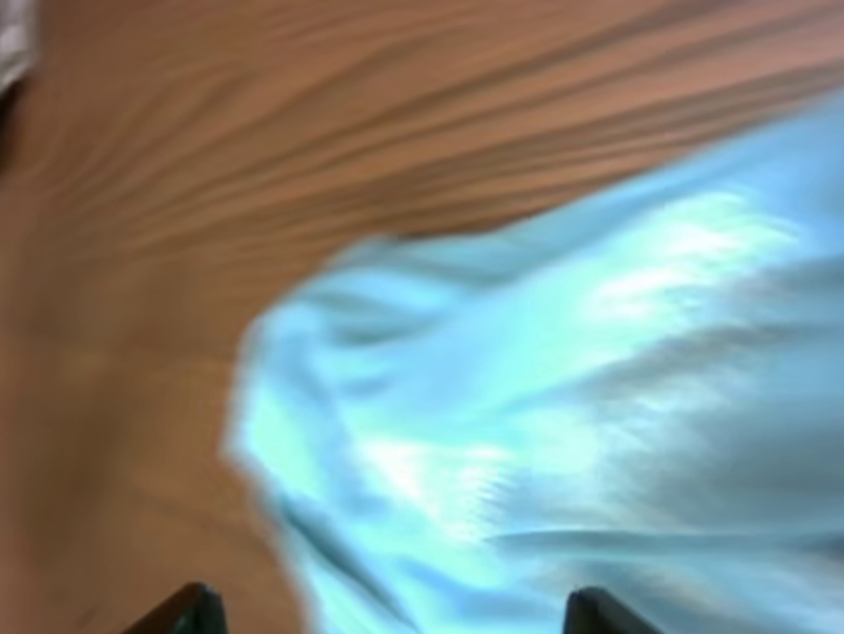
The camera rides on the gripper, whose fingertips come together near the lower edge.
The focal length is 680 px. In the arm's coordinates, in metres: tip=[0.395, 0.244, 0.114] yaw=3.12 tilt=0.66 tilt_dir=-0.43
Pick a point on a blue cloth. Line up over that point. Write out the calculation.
Blue cloth: pixel (692, 395)
Where the gripper would land: (642, 434)
Offset right in the picture ≈ 0.013 m
Offset up in the picture ≈ 0.012 m
Picture right, in the arm's axes = (cos(yaw), sin(yaw)) = (cos(3.12), sin(3.12)) = (-1.000, 0.022)
Picture up, in the arm's axes = (-sin(yaw), cos(yaw)) = (-0.022, -1.000)
Move = offset right × picture right + offset up × picture up = 0.013 × (-1.000, 0.022) + 0.012 × (-0.022, -1.000) = (-0.013, -0.012) m
New position = tip + move = (0.395, 0.244) + (-0.013, -0.012) = (0.382, 0.232) m
Distance to move = √((-0.013)² + (-0.012)²) = 0.018 m
Already lined up (within 0.02 m)? 0.018 < 0.02, so yes
